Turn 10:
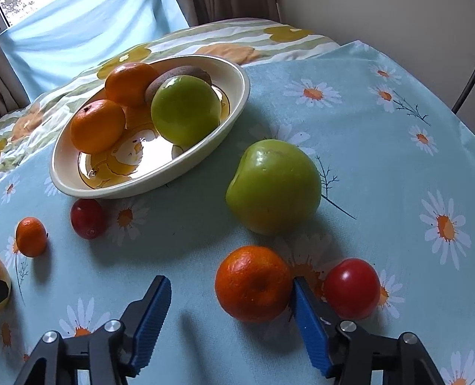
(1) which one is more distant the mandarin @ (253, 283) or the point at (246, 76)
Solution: It would be the point at (246, 76).
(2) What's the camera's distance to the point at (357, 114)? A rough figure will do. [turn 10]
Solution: Estimated at 197 mm.
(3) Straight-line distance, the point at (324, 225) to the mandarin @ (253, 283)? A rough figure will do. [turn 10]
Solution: I'd say 68 mm.
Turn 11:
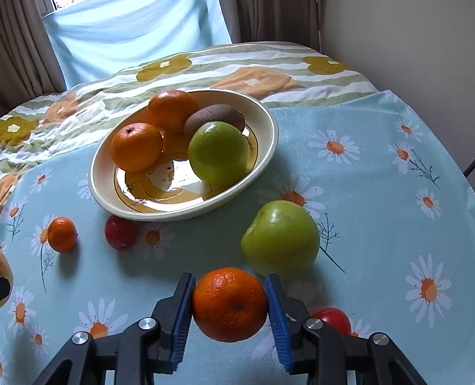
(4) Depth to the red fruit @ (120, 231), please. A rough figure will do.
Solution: It's 170 mm away.
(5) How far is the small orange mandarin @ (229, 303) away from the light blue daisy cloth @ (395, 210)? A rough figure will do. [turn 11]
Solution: Just about 189 mm.
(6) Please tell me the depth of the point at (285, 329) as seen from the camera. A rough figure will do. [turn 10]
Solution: It's 107 mm away.
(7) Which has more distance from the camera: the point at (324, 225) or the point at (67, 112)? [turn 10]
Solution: The point at (67, 112) is deeper.
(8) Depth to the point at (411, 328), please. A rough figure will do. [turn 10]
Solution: I'd estimate 92 mm.
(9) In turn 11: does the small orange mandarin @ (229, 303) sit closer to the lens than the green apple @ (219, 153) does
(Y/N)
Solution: Y
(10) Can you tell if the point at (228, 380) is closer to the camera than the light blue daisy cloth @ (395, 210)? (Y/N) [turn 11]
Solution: Y
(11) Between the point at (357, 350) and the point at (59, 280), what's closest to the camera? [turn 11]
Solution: The point at (357, 350).
